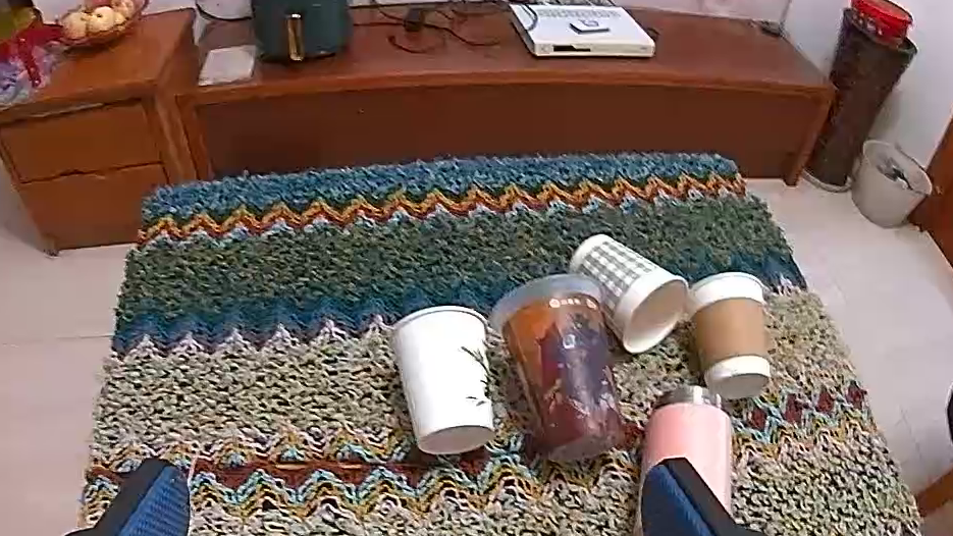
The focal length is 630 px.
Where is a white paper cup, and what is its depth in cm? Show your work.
Pixel: (437, 343)
Edges: (436, 307), (448, 453)
Apparent size = sqrt((448 - 436)^2 + (453 - 307)^2) = 146 px
Real size ≈ 10.0 cm
Distance = focal length * real size / apparent size = 630 * 10.0 / 146 = 43.2 cm
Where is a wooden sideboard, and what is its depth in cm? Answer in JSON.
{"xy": [120, 122], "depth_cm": 123.3}
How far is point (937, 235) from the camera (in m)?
1.50
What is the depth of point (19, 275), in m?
1.45
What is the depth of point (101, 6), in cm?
123.0
